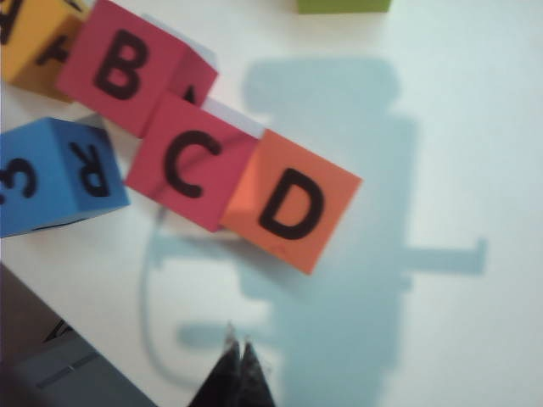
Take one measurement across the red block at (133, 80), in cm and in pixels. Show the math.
Actual size ≈ 4.8 cm
Edges: (112, 120), (161, 30)
Size in the image = √((161 - 112)² + (120 - 30)²) = 102 px
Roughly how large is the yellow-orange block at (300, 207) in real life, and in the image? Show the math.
Actual size ≈ 4.9 cm
Edges: (242, 176), (335, 227)
Size in the image = √((335 - 242)² + (227 - 176)²) = 106 px
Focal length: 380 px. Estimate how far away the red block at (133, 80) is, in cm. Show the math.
Depth = focal length × actual size / size in the image = 380 × 4.8 / 102 = 17.9 cm
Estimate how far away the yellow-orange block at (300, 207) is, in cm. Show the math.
Depth = focal length × actual size / size in the image = 380 × 4.9 / 106 = 17.6 cm
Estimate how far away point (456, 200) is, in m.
0.21
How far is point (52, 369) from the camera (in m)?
0.53
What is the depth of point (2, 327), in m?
1.19
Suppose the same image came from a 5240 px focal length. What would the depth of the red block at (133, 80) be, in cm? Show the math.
Depth = focal length × actual size / size in the image = 5240 × 4.8 / 102 = 246.6 cm
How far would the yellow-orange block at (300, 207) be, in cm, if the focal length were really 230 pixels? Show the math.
Depth = focal length × actual size / size in the image = 230 × 4.9 / 106 = 10.6 cm
